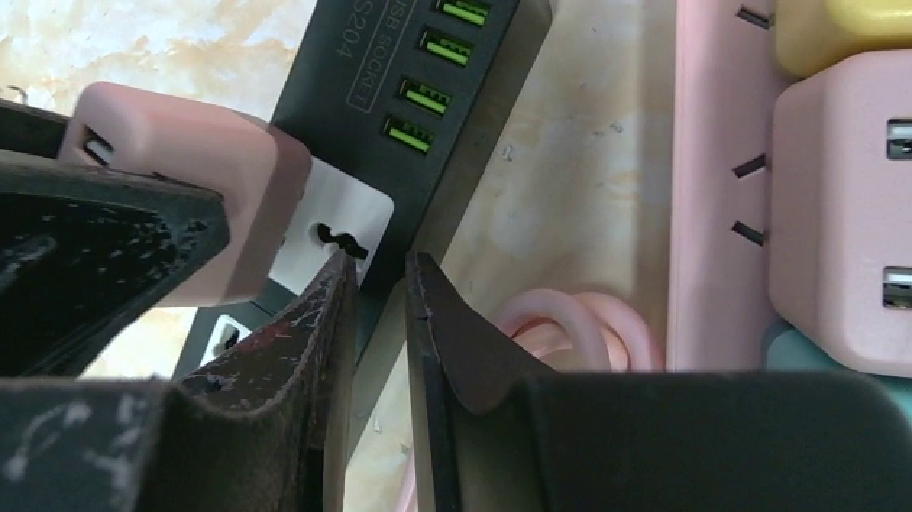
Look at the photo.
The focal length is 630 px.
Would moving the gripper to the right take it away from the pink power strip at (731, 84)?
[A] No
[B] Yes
A

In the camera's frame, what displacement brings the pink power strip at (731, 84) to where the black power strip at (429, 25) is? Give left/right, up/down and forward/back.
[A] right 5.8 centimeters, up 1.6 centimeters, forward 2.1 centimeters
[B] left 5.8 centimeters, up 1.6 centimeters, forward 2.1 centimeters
B

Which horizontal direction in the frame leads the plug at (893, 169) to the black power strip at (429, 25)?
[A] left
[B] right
A

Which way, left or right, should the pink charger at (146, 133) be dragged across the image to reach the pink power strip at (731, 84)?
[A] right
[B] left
A

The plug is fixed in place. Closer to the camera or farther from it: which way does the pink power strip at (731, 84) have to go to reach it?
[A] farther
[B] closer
B

